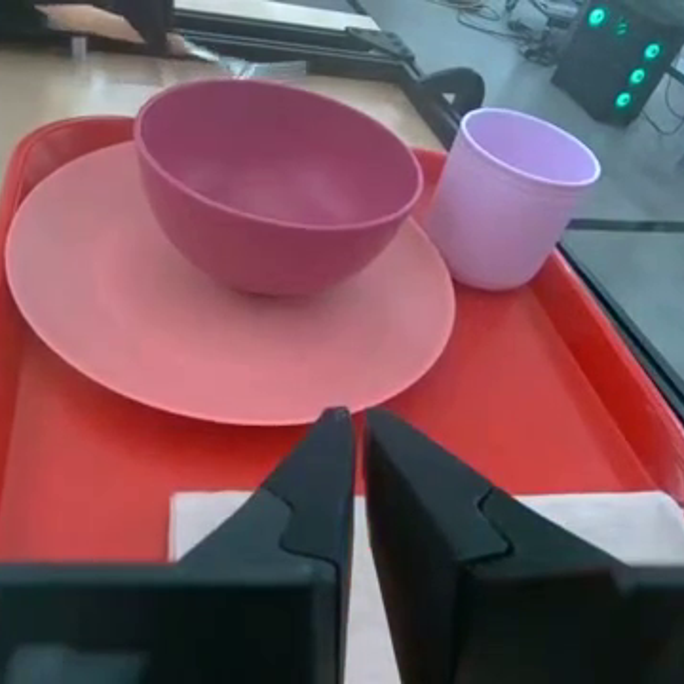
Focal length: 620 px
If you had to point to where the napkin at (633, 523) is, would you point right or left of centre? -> right
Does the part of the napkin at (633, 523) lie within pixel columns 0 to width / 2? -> no
